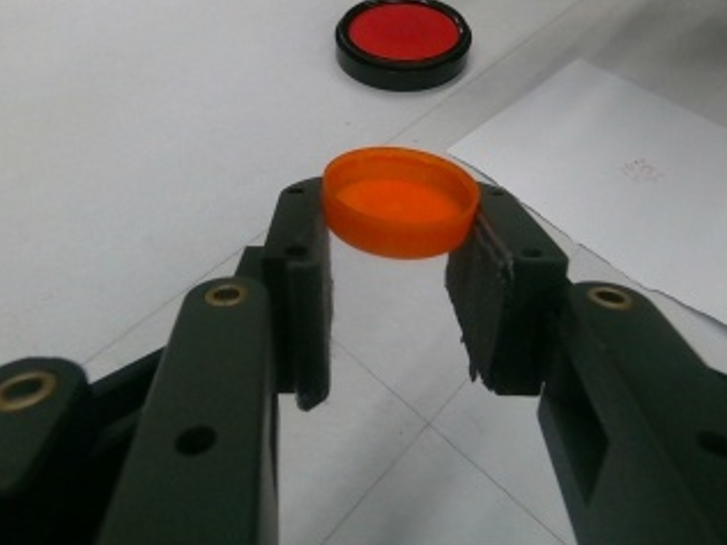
In comparison with the orange cap near <399, 194>, is the paper near <702, 212> positioned left or right in the photo?
a. left
b. right
b. right
Estimate the width of the orange cap near <399, 194>: is it above 80 mm?
a. Yes
b. No
b. No
Depth from the camera, the paper near <702, 212> as reference: is the orange cap near <399, 194> closer or farther?
a. farther
b. closer
b. closer
